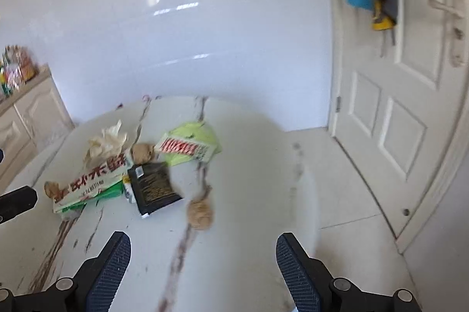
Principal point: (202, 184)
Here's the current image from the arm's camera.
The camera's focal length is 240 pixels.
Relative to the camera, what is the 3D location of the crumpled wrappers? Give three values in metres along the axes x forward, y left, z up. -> (0.280, 0.071, 0.003)
